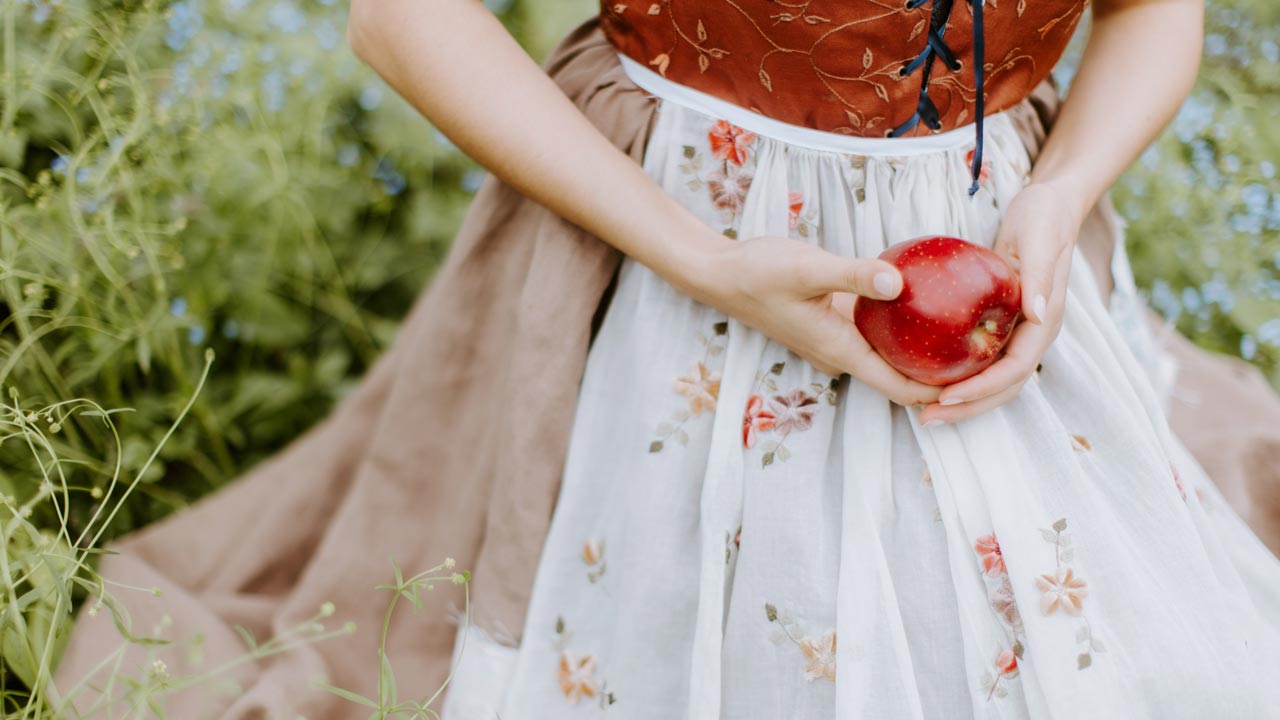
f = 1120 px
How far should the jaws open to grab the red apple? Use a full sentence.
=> The true width of the red apple is 7.2 centimeters.
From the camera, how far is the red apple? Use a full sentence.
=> The range from the camera to the red apple is 49.6 centimeters.
